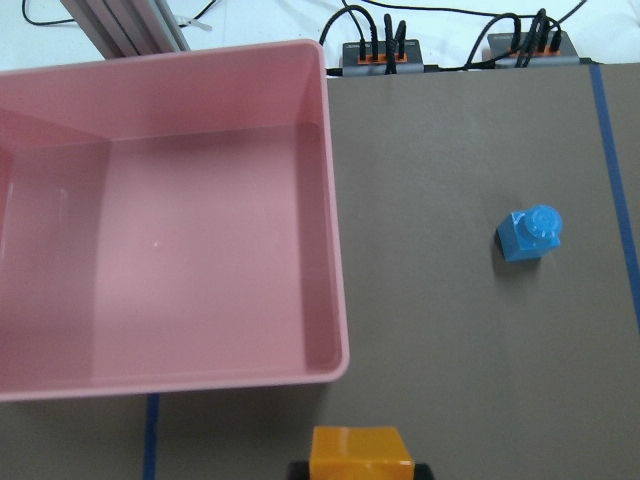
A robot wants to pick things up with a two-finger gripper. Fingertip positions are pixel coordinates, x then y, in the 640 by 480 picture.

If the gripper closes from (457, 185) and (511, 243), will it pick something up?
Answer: No

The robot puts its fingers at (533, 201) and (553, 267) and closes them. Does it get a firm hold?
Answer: Yes

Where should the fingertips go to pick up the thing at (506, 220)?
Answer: [[500, 204], [557, 263]]

